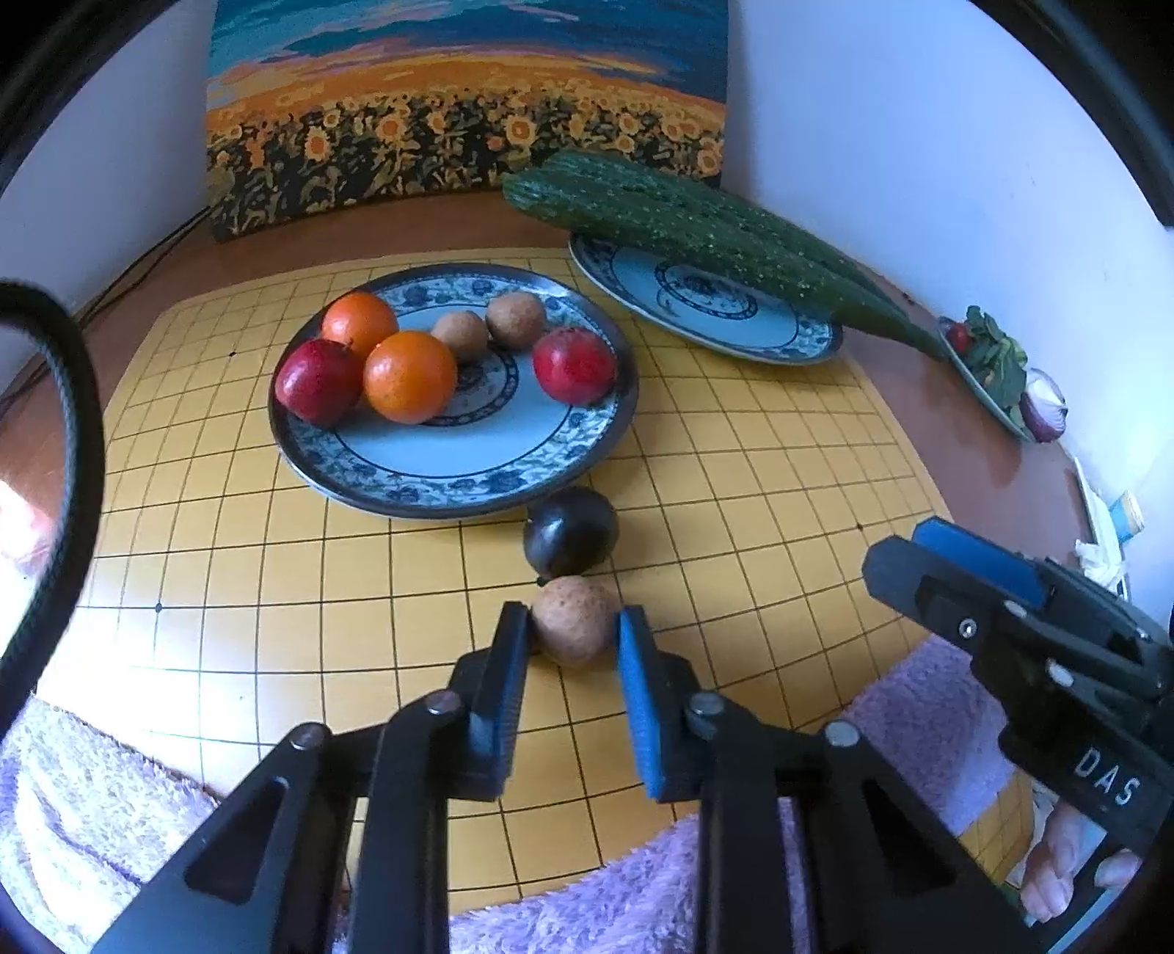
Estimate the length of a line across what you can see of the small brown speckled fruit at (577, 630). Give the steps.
Real span ≈ 2.4 cm
Opposite edges: (566, 576), (584, 663)
Span in the image = sqrt((584 - 566)^2 + (663 - 576)^2) = 89 px
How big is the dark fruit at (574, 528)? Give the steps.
Real span ≈ 2.8 cm
Opposite edges: (526, 556), (612, 507)
Span in the image = sqrt((612 - 526)^2 + (556 - 507)^2) = 99 px
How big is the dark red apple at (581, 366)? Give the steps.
Real span ≈ 3.0 cm
Opposite edges: (533, 366), (616, 366)
Span in the image = 616 - 533 = 83 px
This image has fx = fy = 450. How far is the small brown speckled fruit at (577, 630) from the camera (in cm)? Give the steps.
Depth = focal length * real span / span in the image = 450 * 2.4 / 89 = 12.1 cm
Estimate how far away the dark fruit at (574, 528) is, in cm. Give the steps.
Depth = focal length * real span / span in the image = 450 * 2.8 / 99 = 12.7 cm
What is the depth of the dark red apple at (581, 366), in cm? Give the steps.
Depth = focal length * real span / span in the image = 450 * 3.0 / 83 = 16.3 cm
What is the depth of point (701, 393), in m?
0.20
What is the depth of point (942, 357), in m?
0.20
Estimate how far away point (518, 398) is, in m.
0.17
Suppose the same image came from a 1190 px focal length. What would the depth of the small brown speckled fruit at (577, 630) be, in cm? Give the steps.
Depth = focal length * real span / span in the image = 1190 * 2.4 / 89 = 32.1 cm
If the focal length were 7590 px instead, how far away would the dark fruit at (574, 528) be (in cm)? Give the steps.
Depth = focal length * real span / span in the image = 7590 * 2.8 / 99 = 214.7 cm
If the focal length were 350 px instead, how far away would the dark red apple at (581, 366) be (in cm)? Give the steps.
Depth = focal length * real span / span in the image = 350 * 3.0 / 83 = 12.7 cm
